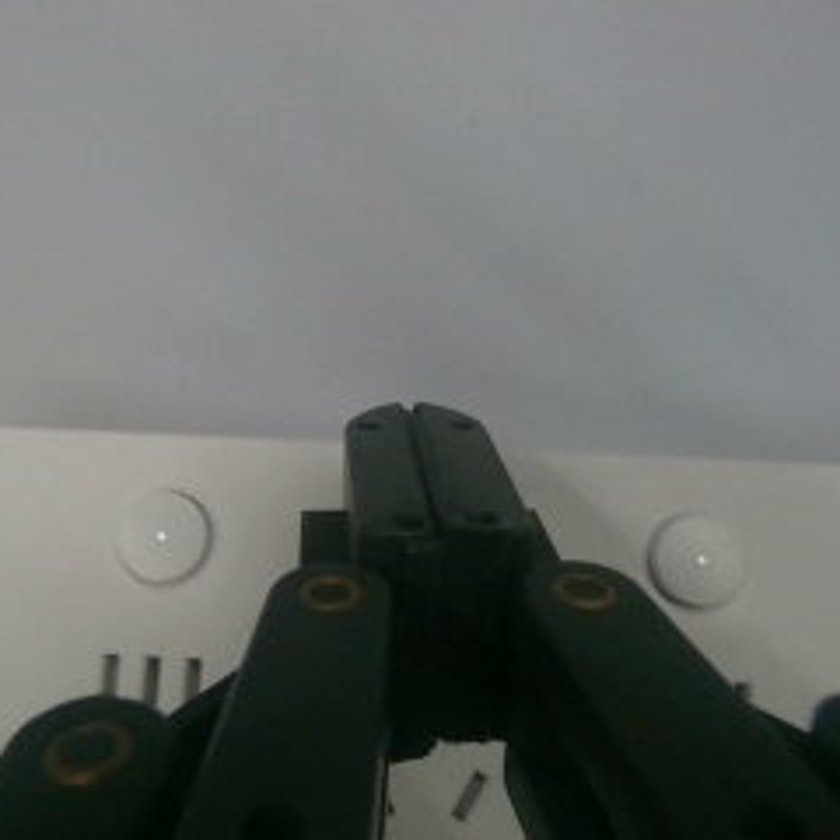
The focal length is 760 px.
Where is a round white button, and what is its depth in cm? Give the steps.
Location: (162, 533)
Edges: (117, 537), (211, 537)
Size in pixels = 211 - 117 = 94 px
Physical size ≈ 1.5 cm
Distance = focal length × physical size / size in pixels = 760 × 1.5 / 94 = 12.1 cm
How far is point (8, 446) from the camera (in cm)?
12.3
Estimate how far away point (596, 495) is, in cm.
12.1
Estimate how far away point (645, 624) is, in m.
0.065
